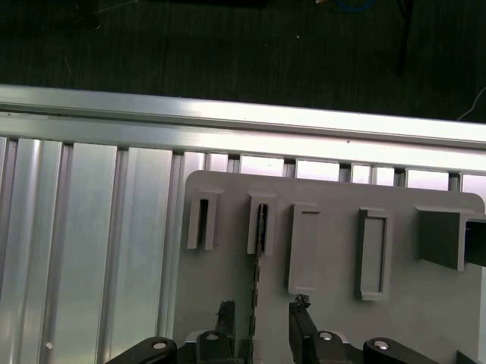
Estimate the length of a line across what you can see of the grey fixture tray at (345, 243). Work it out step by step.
Actual span ~ 20.6 cm
Edges: (180, 262), (480, 287)
Span in pixels = sqrt((480 - 180)**2 + (287 - 262)**2) = 301 px
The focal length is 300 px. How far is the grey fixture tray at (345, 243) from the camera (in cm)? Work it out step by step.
Depth = focal length * actual span / span in pixels = 300 * 20.6 / 301 = 20.5 cm
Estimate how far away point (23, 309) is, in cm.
20.7
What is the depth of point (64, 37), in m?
1.043
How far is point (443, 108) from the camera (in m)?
1.041
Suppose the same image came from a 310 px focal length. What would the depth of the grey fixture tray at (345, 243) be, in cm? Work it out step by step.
Depth = focal length * actual span / span in pixels = 310 * 20.6 / 301 = 21.2 cm
